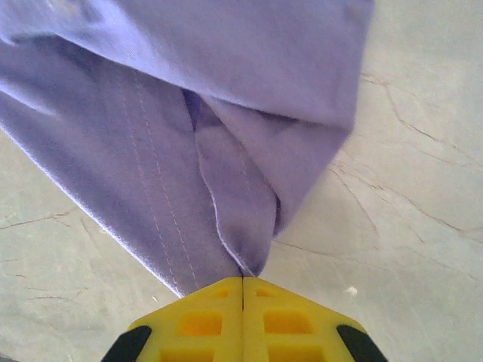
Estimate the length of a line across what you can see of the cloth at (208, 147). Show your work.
Actual span ≈ 13.0 cm
Opposite edges: (22, 147), (338, 147)
Span in the image = 338 - 22 = 316 px
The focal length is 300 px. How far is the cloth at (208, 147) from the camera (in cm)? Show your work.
Depth = focal length * actual span / span in the image = 300 * 13.0 / 316 = 12.3 cm
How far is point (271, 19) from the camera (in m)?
0.108
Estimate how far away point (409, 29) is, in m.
0.105
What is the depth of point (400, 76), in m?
0.107
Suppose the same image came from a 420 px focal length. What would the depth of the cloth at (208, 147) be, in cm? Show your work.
Depth = focal length * actual span / span in the image = 420 * 13.0 / 316 = 17.3 cm
